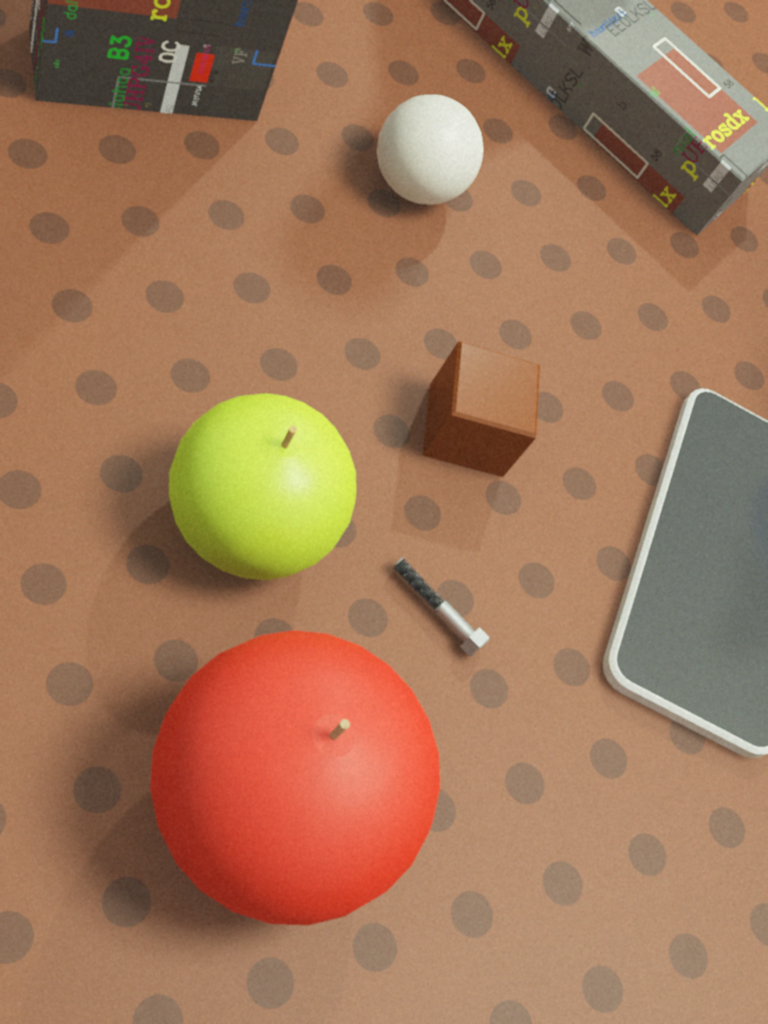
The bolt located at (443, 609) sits 0.453 m from the camera.
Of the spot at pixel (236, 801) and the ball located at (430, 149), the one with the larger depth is the ball located at (430, 149).
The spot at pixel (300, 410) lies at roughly 0.417 m from the camera.
